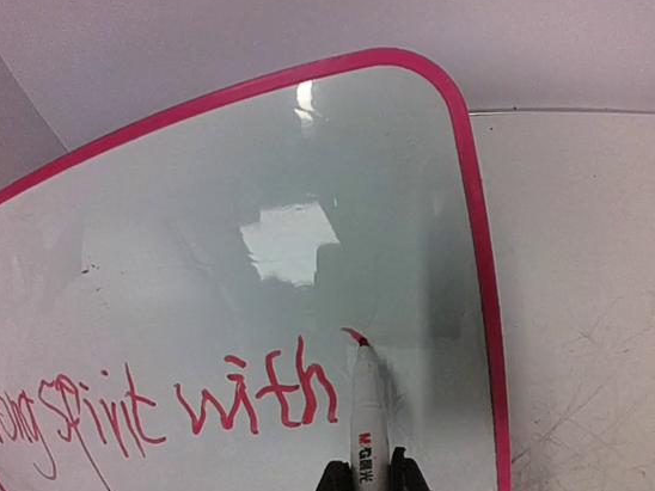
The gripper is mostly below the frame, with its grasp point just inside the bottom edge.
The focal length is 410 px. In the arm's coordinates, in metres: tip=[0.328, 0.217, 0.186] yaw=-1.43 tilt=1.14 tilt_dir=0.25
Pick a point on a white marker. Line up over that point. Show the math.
White marker: pixel (369, 419)
Going straight down, the gripper lands at: (378, 476)
Gap right in the image ≈ -0.002 m
Gap up in the image ≈ 0.014 m
Image right, in the arm's axes = (cos(yaw), sin(yaw)) = (cos(-1.43), sin(-1.43)) = (0.140, -0.990)
Image up, in the arm's axes = (-sin(yaw), cos(yaw)) = (0.990, 0.140)
Move = gap right · image right + gap up · image up = -0.002 · (0.140, -0.990) + 0.014 · (0.990, 0.140) = (0.014, 0.004) m
Goal = tip + move = (0.328, 0.217) + (0.014, 0.004) = (0.342, 0.221) m
Length of the move = √(0.014² + 0.004²) = 0.015 m
Lined up before the move (within 0.02 m)? 0.015 < 0.02, so yes
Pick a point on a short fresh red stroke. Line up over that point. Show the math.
Short fresh red stroke: pixel (353, 333)
Going straight down, the gripper lands at: (378, 476)
Gap right in the image ≈ -0.013 m
Gap up in the image ≈ 0.054 m
Image right, in the arm's axes = (cos(yaw), sin(yaw)) = (cos(-1.43), sin(-1.43)) = (0.140, -0.990)
Image up, in the arm's axes = (-sin(yaw), cos(yaw)) = (0.990, 0.140)
Move = gap right · image right + gap up · image up = -0.013 · (0.140, -0.990) + 0.054 · (0.990, 0.140) = (0.052, 0.020) m
Goal = tip + move = (0.328, 0.217) + (0.052, 0.020) = (0.380, 0.237) m
Length of the move = √(0.052² + 0.020²) = 0.056 m
Lined up before the move (within 0.02 m)? 0.056 ≥ 0.02, so no
